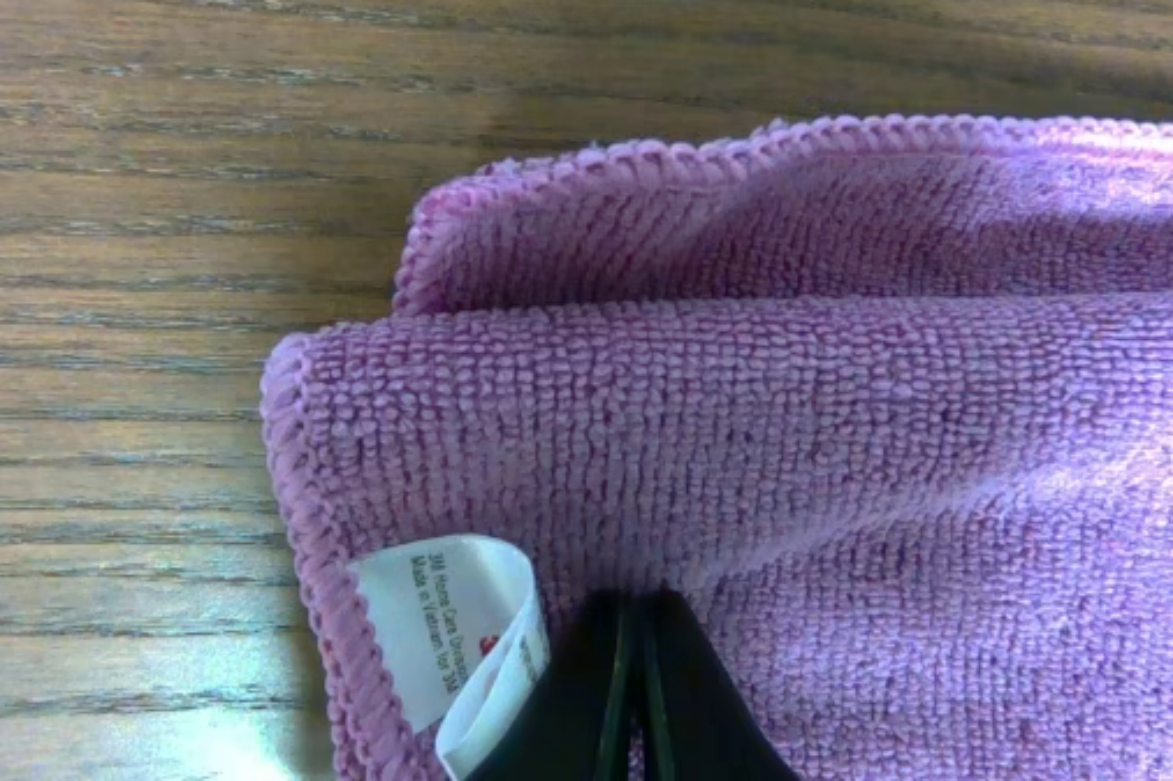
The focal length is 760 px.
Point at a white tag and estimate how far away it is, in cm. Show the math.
Position in the image: (448, 587)
Endpoints: (396, 673), (541, 620)
Span in pixels = sqrt((541 - 396)**2 + (673 - 620)**2) = 154 px
Actual span ~ 1.8 cm
Distance = focal length * actual span / span in pixels = 760 * 1.8 / 154 = 8.9 cm
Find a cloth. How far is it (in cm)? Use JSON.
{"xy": [900, 378], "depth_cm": 8.2}
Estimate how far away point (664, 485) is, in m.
0.082
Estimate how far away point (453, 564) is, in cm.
8.0
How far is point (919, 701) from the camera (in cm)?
9.8
